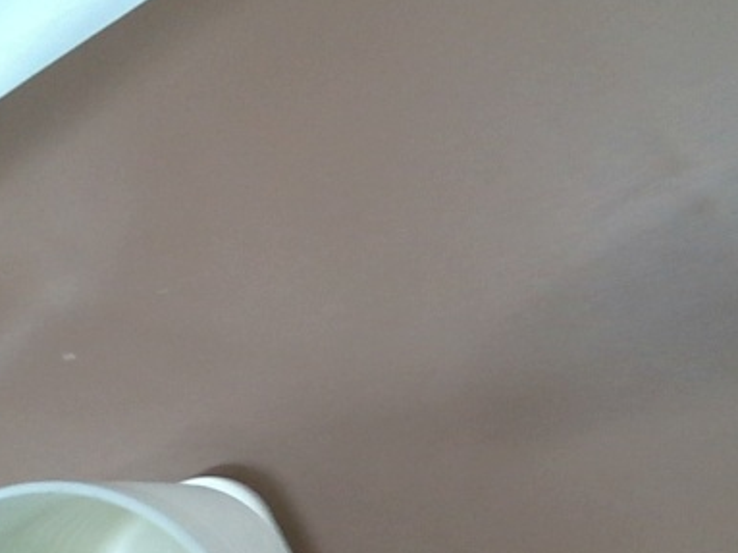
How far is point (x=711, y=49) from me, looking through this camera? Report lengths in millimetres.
344 mm.
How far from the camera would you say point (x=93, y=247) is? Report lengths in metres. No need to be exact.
0.39 m.
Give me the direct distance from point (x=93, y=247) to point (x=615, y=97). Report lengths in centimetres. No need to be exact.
27 cm.
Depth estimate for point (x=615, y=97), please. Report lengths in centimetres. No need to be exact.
35 cm.
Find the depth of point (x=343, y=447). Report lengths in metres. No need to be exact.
0.36 m.
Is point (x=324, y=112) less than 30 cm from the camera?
No.
